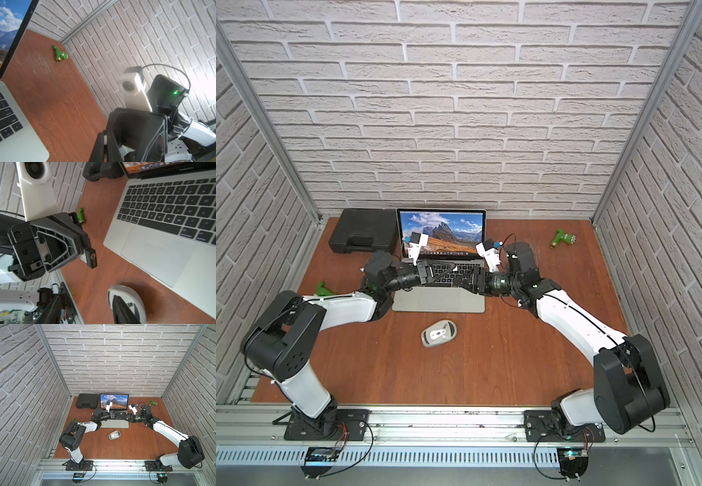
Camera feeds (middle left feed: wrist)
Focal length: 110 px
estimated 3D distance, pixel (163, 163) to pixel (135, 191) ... 9 centimeters.
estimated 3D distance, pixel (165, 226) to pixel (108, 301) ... 21 centimeters.
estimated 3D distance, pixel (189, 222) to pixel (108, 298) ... 23 centimeters.
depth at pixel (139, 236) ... 29 centimeters.
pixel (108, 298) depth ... 29 centimeters.
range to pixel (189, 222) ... 23 centimeters.
